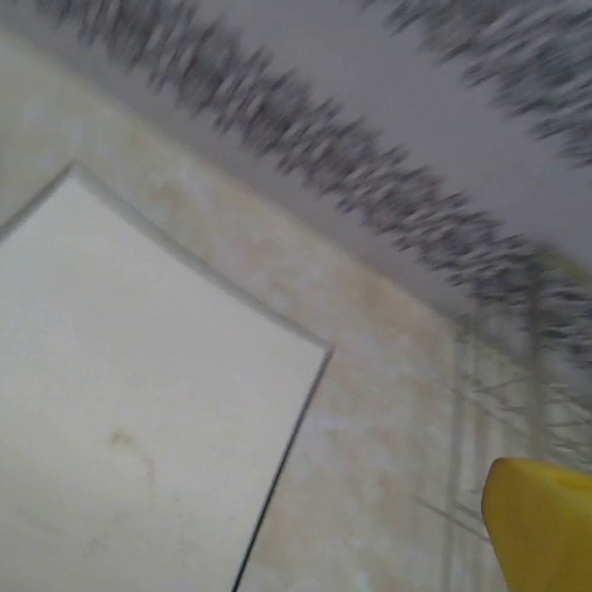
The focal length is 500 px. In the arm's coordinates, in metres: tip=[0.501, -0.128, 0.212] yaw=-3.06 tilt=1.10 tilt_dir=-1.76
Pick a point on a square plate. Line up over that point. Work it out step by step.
Square plate: at (90, 410)
Going straight down, the gripper lands at: (45, 563)
Offset right in the image ≈ 0.008 m
Offset up in the image ≈ 0.078 m
Image right, in the arm's axes = (cos(yaw), sin(yaw)) = (cos(-3.06), sin(-3.06)) = (-0.997, -0.082)
Image up, in the arm's axes = (-sin(yaw), cos(yaw)) = (0.082, -0.997)
Move = offset right × image right + offset up × image up = 0.008 × (-0.997, -0.082) + 0.078 × (0.082, -0.997) = (-0.002, -0.078) m
Goal = tip + move = (0.501, -0.128) + (-0.002, -0.078) = (0.499, -0.206) m
Length of the move = √((-0.002)² + (-0.078)²) = 0.078 m
Lined up before the move (within 0.02 m)? 0.078 ≥ 0.02, so no
